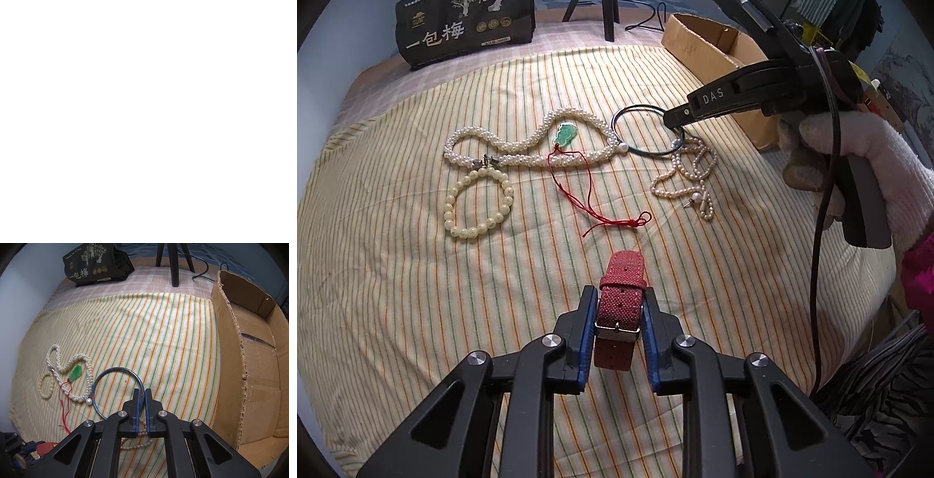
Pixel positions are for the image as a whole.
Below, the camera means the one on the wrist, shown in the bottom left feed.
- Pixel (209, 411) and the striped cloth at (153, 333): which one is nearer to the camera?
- Pixel (209, 411)
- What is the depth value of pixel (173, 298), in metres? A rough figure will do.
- About 0.16m
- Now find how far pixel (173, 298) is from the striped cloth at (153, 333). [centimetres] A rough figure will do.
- About 8cm
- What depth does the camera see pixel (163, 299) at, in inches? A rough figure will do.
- About 6in
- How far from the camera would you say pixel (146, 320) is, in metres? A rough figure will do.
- About 0.16m
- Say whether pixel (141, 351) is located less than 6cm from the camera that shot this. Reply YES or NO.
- NO
